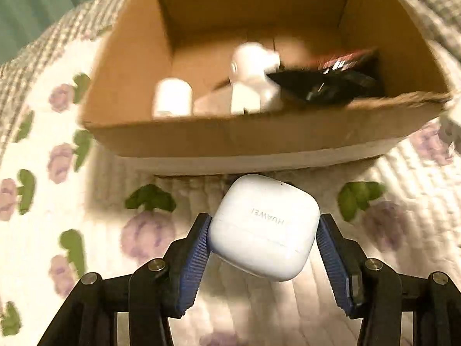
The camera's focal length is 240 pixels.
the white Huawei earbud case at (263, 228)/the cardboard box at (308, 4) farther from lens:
the cardboard box
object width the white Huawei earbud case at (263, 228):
4.4 centimetres
